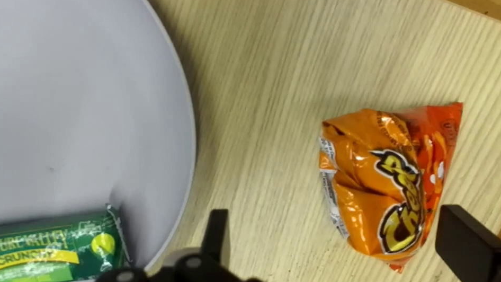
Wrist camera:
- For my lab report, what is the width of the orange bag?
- 8 centimetres.
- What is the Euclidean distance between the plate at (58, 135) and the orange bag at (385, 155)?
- 20 centimetres.
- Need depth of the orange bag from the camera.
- 20 centimetres.
